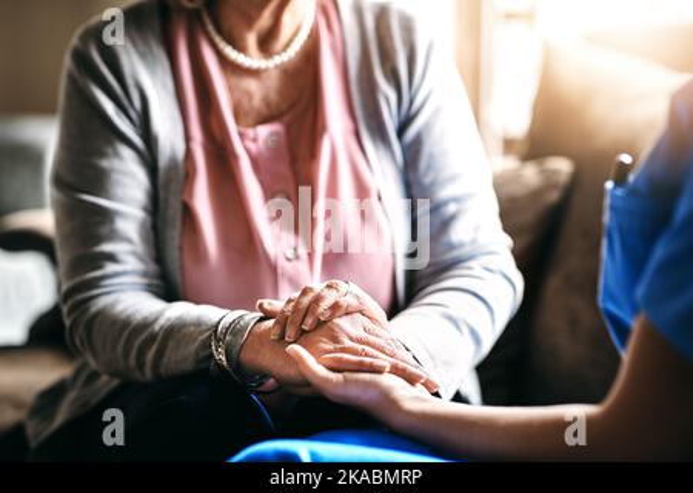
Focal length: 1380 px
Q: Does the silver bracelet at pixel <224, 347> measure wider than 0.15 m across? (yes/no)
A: no
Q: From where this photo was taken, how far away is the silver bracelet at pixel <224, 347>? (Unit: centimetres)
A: About 131.3 cm.
